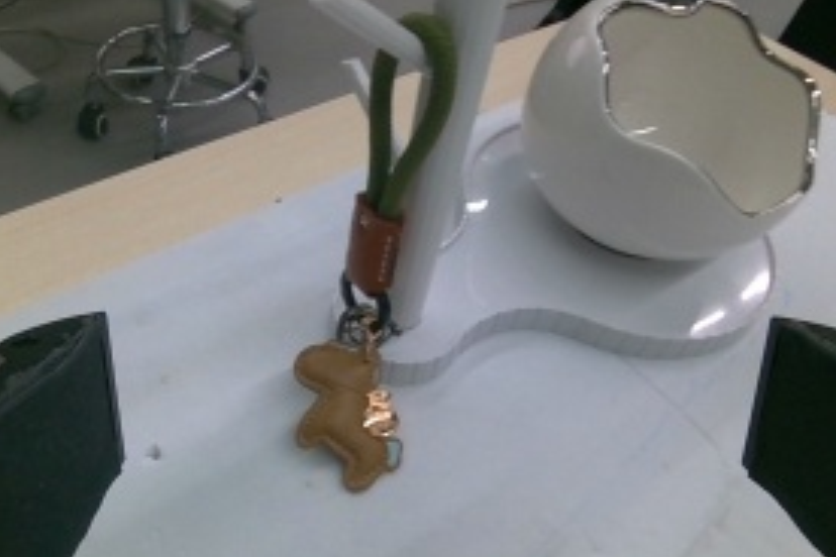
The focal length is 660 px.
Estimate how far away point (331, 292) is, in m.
0.306
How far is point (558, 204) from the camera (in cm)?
31.3
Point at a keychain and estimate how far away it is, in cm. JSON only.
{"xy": [349, 413], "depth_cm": 24.9}
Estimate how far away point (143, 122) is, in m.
1.411
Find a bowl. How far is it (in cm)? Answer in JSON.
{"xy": [670, 125], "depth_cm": 34.2}
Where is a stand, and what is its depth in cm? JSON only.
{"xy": [631, 313], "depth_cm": 30.3}
